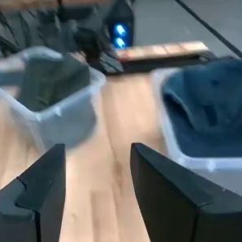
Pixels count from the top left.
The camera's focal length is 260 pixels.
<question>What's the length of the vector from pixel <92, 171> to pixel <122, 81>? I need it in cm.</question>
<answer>Somewhere around 34.5 cm.</answer>
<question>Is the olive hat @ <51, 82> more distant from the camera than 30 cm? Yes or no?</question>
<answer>yes</answer>
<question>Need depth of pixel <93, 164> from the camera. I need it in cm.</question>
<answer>It's 54.7 cm away.</answer>
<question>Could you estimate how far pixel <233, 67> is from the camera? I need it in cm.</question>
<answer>It's 49.1 cm away.</answer>
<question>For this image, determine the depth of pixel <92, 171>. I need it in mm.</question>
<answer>Estimated at 534 mm.</answer>
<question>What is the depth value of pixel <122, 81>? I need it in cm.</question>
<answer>I'd say 79.2 cm.</answer>
